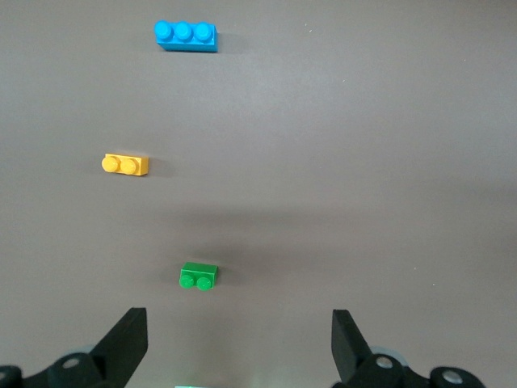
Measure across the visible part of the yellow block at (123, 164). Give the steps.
True size ~ 7.4 cm
Edges: (102, 162), (147, 167)
Apparent size = sqrt((147 - 102)**2 + (167 - 162)**2) = 45 px
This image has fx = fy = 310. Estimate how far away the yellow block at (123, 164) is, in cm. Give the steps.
Depth = focal length * true size / apparent size = 310 * 7.4 / 45 = 51.0 cm
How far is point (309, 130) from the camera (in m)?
0.568
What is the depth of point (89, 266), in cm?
61.6
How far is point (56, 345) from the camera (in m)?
0.648
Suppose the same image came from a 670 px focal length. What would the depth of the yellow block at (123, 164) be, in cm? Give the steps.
Depth = focal length * true size / apparent size = 670 * 7.4 / 45 = 110.2 cm
